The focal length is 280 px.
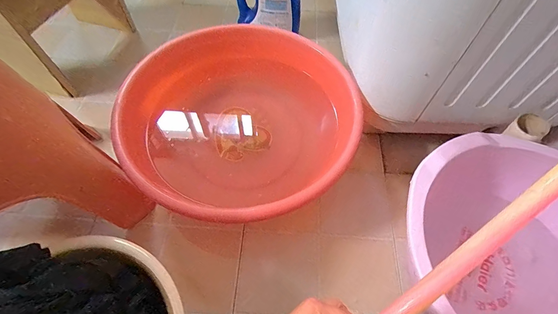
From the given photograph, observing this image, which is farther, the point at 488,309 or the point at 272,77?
the point at 272,77

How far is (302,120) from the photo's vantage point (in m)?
0.648

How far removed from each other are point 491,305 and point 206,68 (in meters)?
0.744

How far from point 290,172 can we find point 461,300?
38.3cm

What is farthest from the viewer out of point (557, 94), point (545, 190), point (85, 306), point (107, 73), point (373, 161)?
point (107, 73)

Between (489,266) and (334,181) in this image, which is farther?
(489,266)

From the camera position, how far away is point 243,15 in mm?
850

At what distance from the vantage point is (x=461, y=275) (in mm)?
275

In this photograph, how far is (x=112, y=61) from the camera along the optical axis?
910mm

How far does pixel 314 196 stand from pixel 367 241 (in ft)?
0.633

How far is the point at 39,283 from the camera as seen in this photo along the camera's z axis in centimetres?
32.2

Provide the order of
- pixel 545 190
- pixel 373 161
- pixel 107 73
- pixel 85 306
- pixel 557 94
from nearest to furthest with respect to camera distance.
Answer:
pixel 545 190 → pixel 85 306 → pixel 557 94 → pixel 373 161 → pixel 107 73

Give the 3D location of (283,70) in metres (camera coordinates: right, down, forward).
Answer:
(0.011, -0.210, 0.684)

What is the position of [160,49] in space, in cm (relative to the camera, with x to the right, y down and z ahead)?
(-25.2, -22.8, 60.2)

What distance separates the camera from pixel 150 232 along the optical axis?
563 millimetres

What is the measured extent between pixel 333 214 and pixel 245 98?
357 millimetres

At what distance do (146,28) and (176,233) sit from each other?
88.4cm

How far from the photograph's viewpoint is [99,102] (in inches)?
28.69

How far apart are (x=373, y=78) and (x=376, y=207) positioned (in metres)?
0.266

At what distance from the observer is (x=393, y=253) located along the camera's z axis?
0.545 m

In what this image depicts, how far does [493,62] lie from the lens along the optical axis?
436 millimetres

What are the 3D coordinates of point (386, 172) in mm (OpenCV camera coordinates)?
(246, 35, 644)
